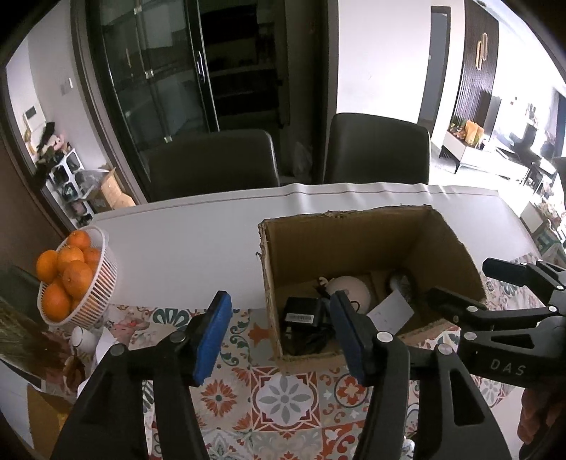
**Camera distance of the black adapter located at (300,318)? Answer in a sentence.**
Its depth is about 267 mm.

**Estimate how far from the lens the point at (110,164) is. Tell me briefly.**
Roughly 1176 mm.

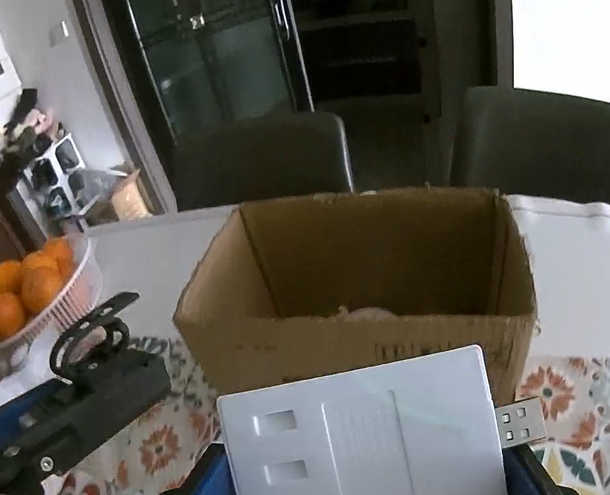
**Camera distance of the point at (386,150)? Answer in a sentence.**
Its depth is about 2397 mm.

**Estimate how far from the lens the point at (57,201) is. Tell me briefly.**
Roughly 1752 mm.

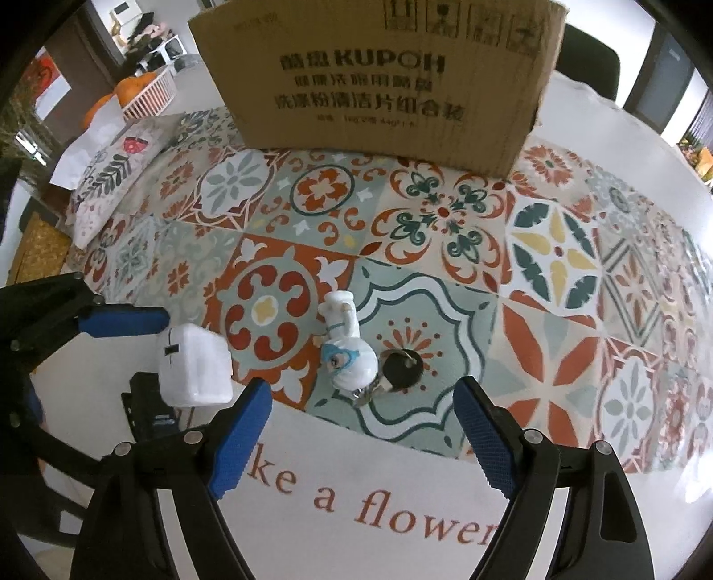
**Camera distance of the point at (432,233)? Answer in a sentence.**
Its depth is about 172 mm.

**Estimate how far from the lens the cardboard box located at (383,75) is. Tell me briefly.**
Roughly 121 mm.

